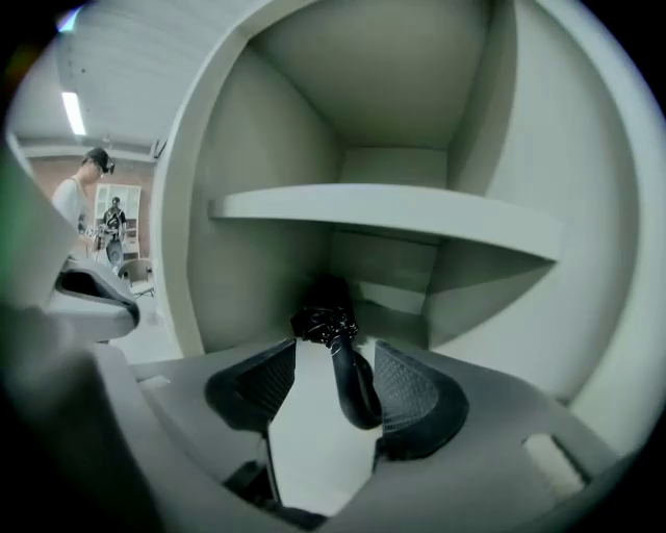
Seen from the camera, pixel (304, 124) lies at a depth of 0.230 metres.
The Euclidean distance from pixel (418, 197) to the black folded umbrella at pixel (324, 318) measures 0.205 metres.
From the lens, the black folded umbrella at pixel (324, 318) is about 0.228 metres away.
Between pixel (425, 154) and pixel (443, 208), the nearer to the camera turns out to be pixel (443, 208).
